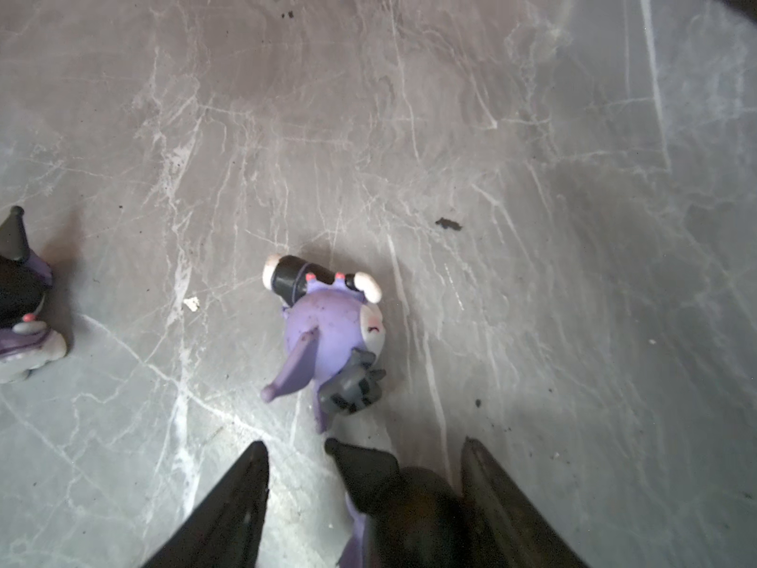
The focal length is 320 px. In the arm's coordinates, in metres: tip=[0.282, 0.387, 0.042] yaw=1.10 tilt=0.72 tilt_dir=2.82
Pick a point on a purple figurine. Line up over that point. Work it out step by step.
Purple figurine: at (332, 340)
Going straight down, the gripper lands at: (369, 435)
Gap right in the image ≈ -0.007 m
Gap up in the image ≈ 0.032 m
Image right, in the arm's axes = (cos(yaw), sin(yaw)) = (cos(1.10), sin(1.10)) = (0.454, 0.891)
Image up, in the arm's axes = (-sin(yaw), cos(yaw)) = (-0.891, 0.454)
Move = gap right * image right + gap up * image up = -0.007 * (0.454, 0.891) + 0.032 * (-0.891, 0.454) = (-0.032, 0.008) m
Target = tip + move = (0.282, 0.387) + (-0.032, 0.008) = (0.250, 0.395) m
Length of the move = sqrt((-0.032)^2 + 0.008^2) = 0.033 m
Lined up already (within 0.02 m)? 0.033 >= 0.02, so no
